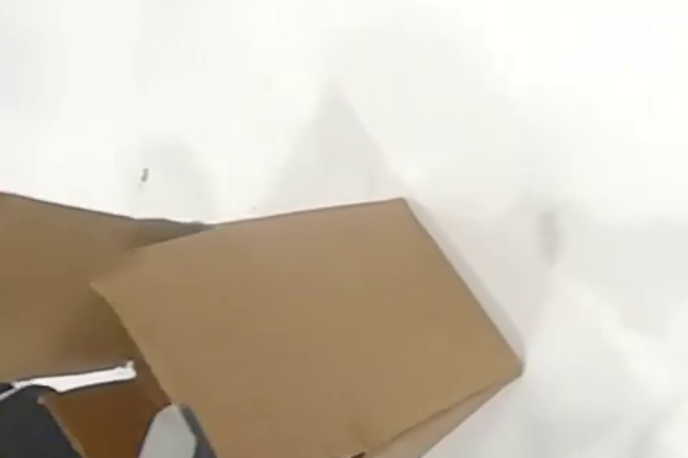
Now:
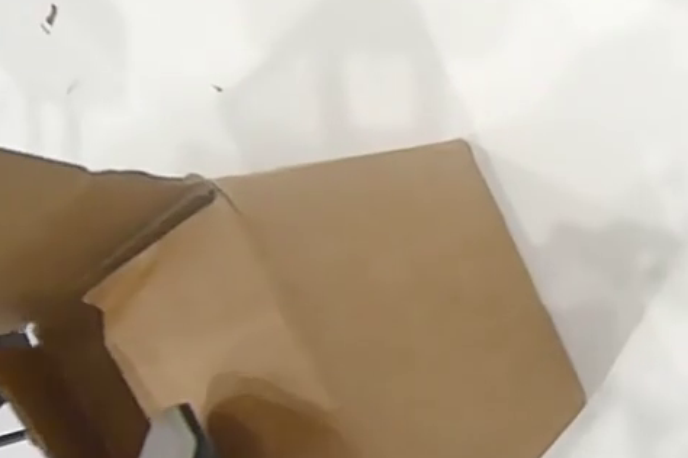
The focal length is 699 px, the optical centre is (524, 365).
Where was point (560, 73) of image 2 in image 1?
[448, 161]
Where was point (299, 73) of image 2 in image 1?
[296, 189]
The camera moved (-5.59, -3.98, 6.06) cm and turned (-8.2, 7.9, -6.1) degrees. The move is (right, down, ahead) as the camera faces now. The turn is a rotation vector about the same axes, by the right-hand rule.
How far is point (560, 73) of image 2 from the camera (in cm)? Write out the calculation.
Match in image 1: (448, 161)
Lens distortion: small
Without the rotation = (448, 161) rotated by (8.2, -7.9, 6.1) degrees = (371, 27)
Shift in x = 371 - 560 = -189 px
Pixels from centre = 371 - 524 = -153 px
Depth = (focal length · move right - pixels from centre · move ahead) / shift = (699 · (-5.59) - (-153) · 6.06) / (-189) = (-3907.41 - (-927.18)) / (-189) = -2980.23 / (-189) = 15.8 cm
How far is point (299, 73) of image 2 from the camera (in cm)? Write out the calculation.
Match in image 1: (296, 189)
Lens distortion: small
Without the rotation = (296, 189) rotated by (8.2, -7.9, 6.1) degrees = (197, 32)
Shift in x = 197 - 299 = -102 px
Pixels from centre = 197 - 524 = -327 px
Depth = (focal length · move right - pixels from centre · move ahead) / shift = (699 · (-5.59) - (-327) · 6.06) / (-102) = (-3907.41 - (-1981.62)) / (-102) = -1925.79 / (-102) = 18.9 cm
